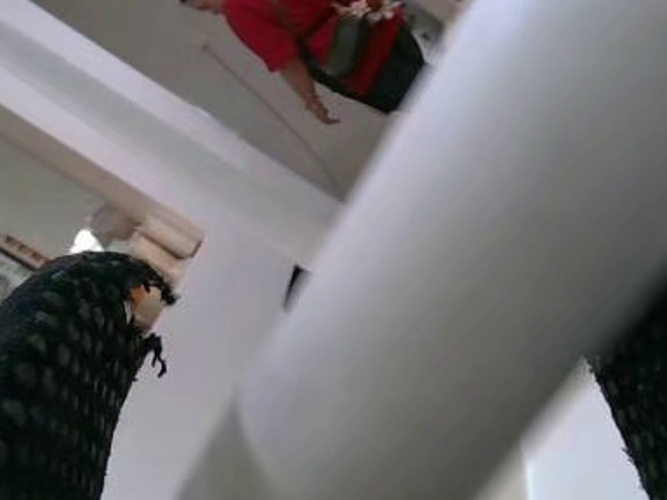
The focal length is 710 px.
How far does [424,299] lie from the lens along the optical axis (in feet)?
0.219

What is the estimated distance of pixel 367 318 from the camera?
68 mm

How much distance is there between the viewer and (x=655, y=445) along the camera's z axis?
0.250 feet

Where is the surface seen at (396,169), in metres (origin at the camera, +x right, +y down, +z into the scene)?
(0.006, -0.008, 0.071)

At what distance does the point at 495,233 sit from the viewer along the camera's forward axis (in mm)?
67

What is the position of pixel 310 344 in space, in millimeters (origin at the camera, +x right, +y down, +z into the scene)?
(-3, 10, 72)

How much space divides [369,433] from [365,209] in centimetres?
2.2

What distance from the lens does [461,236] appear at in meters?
0.066

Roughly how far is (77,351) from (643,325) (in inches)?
2.40

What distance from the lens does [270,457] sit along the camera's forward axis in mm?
73

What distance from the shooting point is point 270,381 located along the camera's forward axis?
0.076 metres

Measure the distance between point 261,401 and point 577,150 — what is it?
0.041m

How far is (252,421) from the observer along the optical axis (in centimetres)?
7.6

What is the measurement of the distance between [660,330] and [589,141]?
2.3cm

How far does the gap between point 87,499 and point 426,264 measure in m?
0.042

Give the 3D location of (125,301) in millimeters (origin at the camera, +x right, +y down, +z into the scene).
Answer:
(-25, 6, 83)

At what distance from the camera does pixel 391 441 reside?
0.068m
